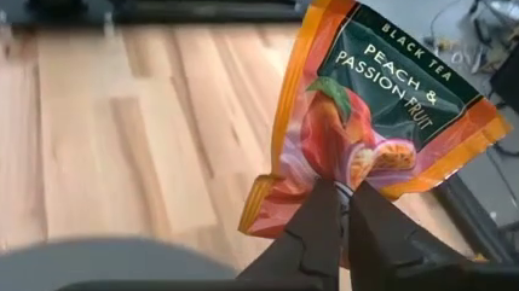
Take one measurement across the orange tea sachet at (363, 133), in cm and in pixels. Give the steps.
Physical size ≈ 5.3 cm
Opposite edges: (277, 107), (462, 164)
Apparent size = sqrt((462 - 277)^2 + (164 - 107)^2) = 194 px
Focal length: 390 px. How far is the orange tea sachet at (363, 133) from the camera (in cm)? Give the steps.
Depth = focal length * physical size / apparent size = 390 * 5.3 / 194 = 10.7 cm
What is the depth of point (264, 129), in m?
0.46
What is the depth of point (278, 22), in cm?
61.7
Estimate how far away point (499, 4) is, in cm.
290.2
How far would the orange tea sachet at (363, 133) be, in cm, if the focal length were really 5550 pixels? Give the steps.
Depth = focal length * physical size / apparent size = 5550 * 5.3 / 194 = 151.6 cm
